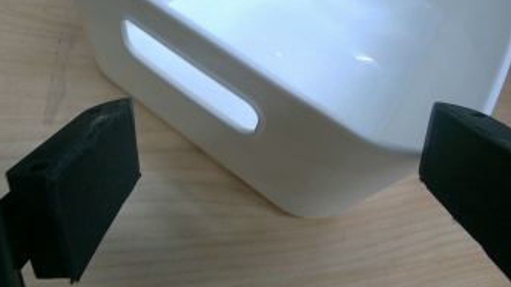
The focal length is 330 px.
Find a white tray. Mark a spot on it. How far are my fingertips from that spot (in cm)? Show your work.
Where the fingertips would meet: at (278, 125), depth ≈ 11.2 cm
White tray: at (290, 32), depth ≈ 25.6 cm
Forward = object depth − fingertip depth = 25.6 − 11.2 = 14.4 cm
Right of the fingertips ≈ 2.3 cm
Down from the fingertips ≈ -6.3 cm
Distance = √(forward² + right² + down²) = √(14.4² + 2.3² + (-6.3)²) = 15.9 cm
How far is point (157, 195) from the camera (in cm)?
17.1
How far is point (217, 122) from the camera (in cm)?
15.5
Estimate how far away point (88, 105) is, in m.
0.192
